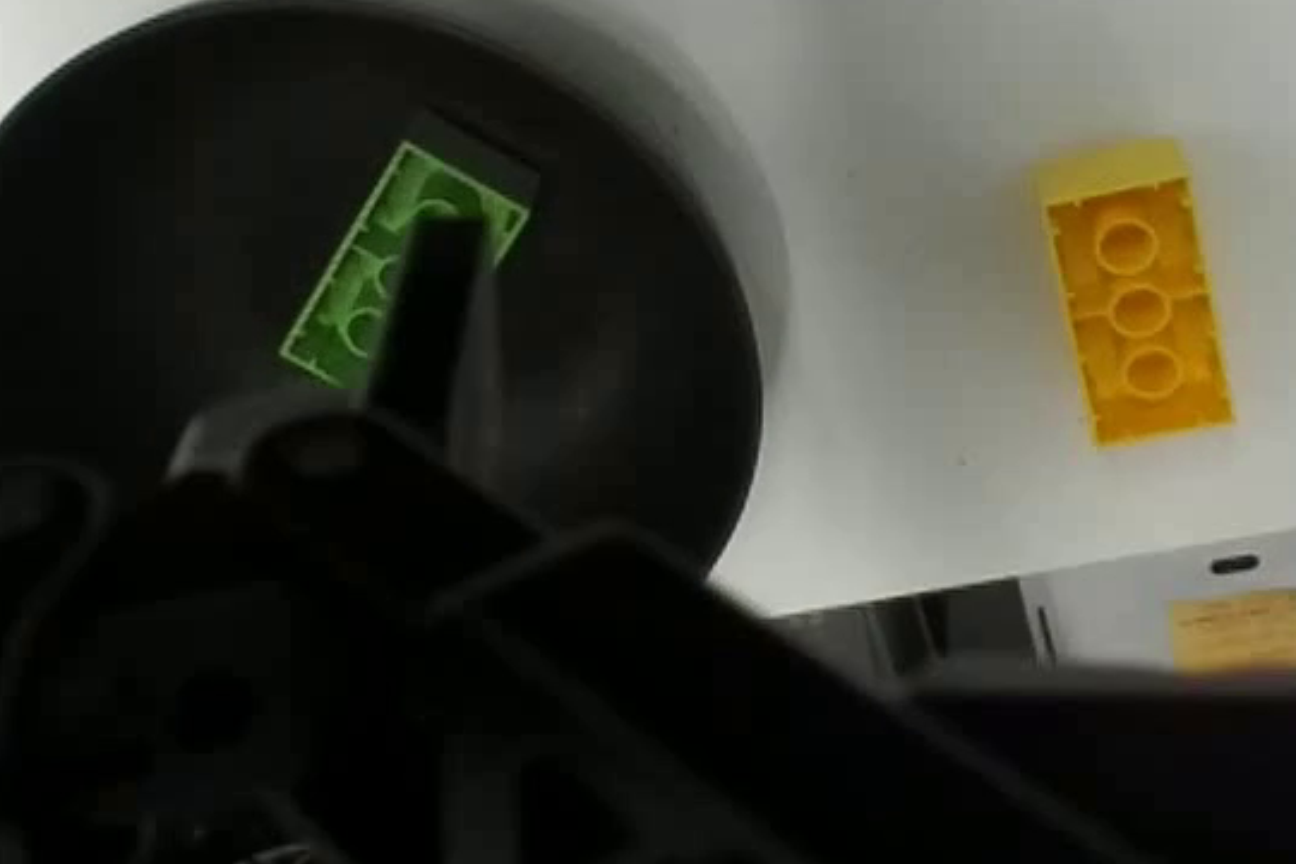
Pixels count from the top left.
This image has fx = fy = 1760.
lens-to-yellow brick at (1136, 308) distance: 39.4 cm
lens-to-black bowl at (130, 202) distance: 39.5 cm
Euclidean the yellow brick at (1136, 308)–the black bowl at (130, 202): 22.6 cm
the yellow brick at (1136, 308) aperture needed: 3.3 cm
